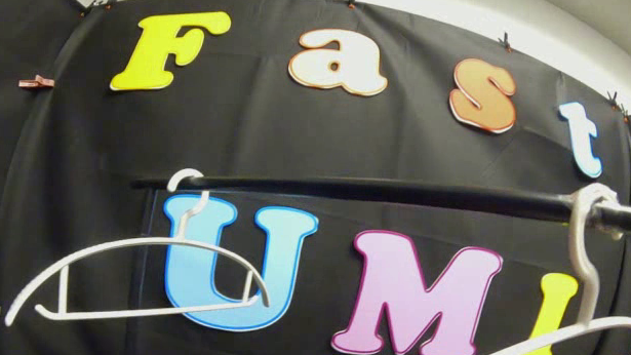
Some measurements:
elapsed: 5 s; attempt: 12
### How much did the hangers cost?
I can't tell the hangers' price from a photo.

### Tell me the distance from the camera to the spot at column 28, row 191. Answer in centimetres.
61.1 centimeters.

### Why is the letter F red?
It's yellow, not red.

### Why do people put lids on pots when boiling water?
A lid traps heat, so the water boils faster.

### What's the distance to the spot at column 393, row 47 from the camera position, in centimetres?
84.7 centimeters.

### Which is the far one, the black rail at column 431, row 200 or the spot at column 476, row 306?
The spot at column 476, row 306.

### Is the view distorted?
Yes, it looks wide-angle and curved.

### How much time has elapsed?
5 seconds

### Let me know the depth of the spot at column 24, row 163. Answer in centimetres.
61.5 centimeters.

